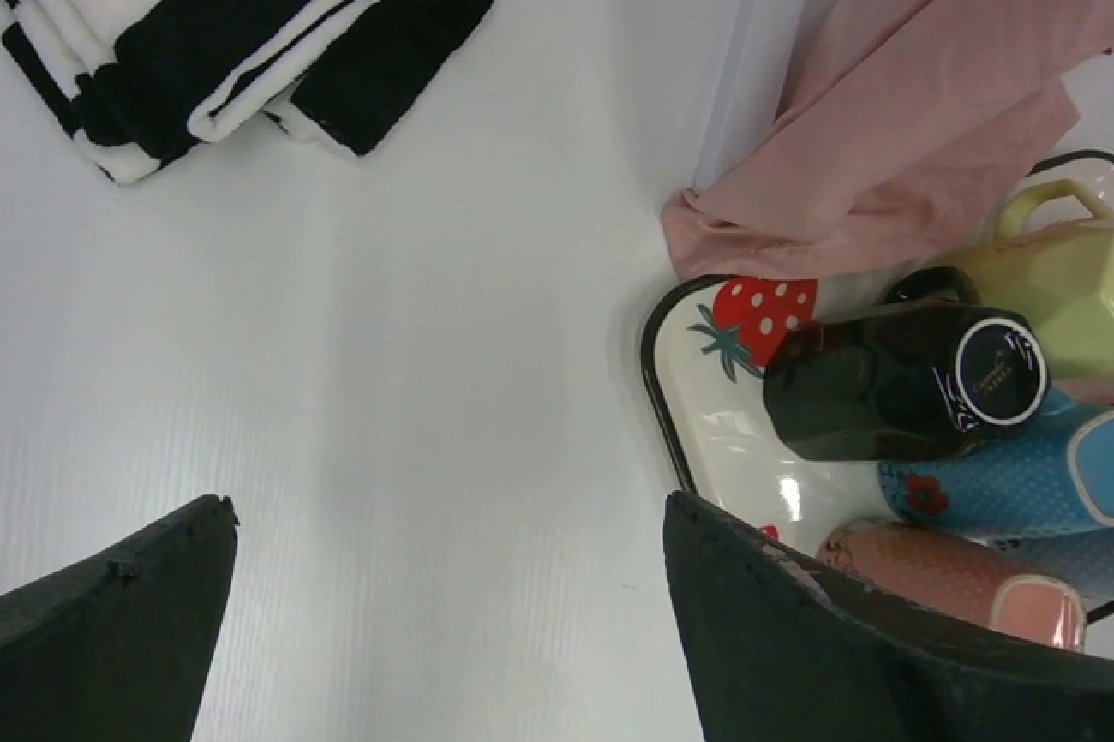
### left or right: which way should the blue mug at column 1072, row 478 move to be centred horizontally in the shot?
left

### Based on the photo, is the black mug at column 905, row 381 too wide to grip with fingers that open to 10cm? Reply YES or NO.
NO

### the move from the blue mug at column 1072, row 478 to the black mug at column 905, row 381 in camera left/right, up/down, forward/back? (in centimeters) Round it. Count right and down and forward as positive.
-8, -4, 0

